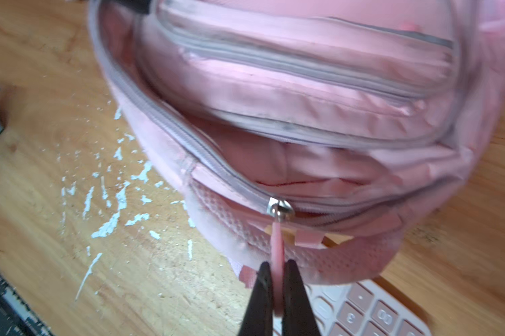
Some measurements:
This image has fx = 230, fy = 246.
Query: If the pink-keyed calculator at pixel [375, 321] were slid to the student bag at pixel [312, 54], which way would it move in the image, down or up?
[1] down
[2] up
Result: 2
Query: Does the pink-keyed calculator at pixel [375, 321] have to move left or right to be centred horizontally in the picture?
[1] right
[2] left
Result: 2
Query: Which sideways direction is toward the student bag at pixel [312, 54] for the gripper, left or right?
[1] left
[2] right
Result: 2
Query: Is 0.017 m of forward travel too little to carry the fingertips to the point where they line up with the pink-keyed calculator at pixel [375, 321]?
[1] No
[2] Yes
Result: 2
